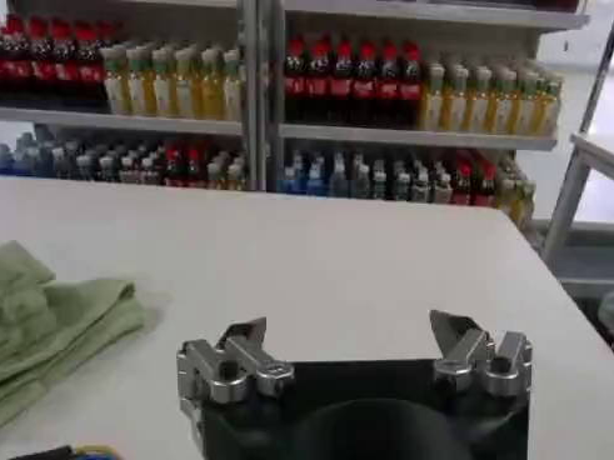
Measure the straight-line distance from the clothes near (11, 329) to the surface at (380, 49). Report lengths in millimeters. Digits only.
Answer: 1189
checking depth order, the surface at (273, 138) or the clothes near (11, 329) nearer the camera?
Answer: clothes near (11, 329)
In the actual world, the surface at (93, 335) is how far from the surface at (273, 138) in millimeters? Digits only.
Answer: 1025
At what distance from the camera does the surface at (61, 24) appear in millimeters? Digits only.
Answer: 1384
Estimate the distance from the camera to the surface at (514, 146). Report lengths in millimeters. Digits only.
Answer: 1280
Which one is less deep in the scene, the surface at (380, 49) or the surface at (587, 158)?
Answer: surface at (587, 158)
